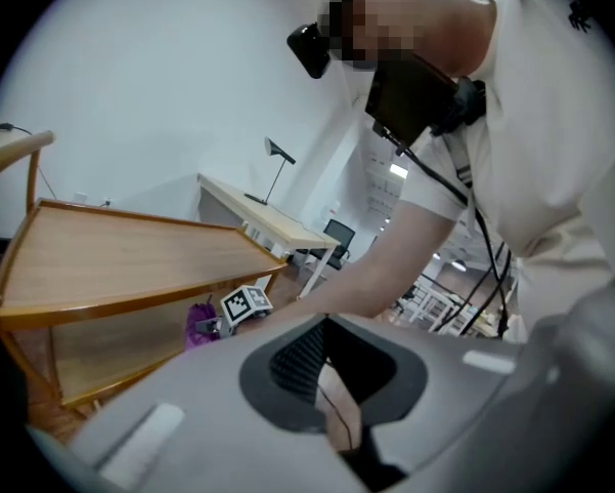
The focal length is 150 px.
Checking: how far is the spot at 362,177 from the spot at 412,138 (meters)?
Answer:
Looks like 4.222 meters.
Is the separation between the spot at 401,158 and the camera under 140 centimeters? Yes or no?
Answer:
No.
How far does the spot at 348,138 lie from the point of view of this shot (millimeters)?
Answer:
I'd say 1846 millimeters.
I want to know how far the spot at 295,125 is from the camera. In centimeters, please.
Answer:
Estimated at 133.8 centimeters.
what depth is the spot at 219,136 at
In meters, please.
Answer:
Estimated at 0.883 meters.
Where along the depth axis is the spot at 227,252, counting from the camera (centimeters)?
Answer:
Close to 40.1 centimeters.
